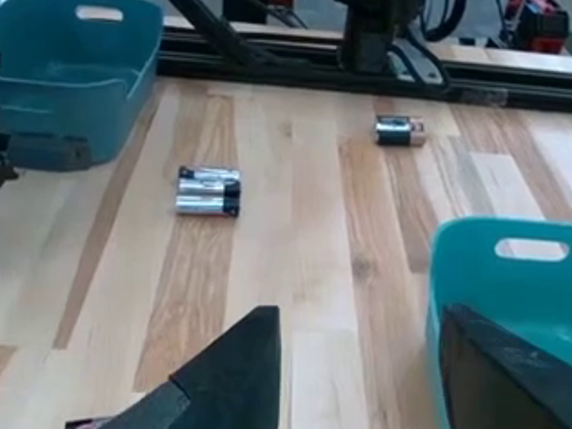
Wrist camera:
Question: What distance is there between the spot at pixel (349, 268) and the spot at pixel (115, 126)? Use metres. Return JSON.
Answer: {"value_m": 0.224}

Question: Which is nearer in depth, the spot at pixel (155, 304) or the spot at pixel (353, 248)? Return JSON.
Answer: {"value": "spot at pixel (155, 304)"}

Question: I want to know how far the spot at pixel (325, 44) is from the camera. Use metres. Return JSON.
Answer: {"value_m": 0.718}

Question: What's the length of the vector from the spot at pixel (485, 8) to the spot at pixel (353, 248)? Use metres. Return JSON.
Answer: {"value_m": 2.115}

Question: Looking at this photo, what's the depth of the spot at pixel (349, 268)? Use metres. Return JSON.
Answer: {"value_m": 0.428}

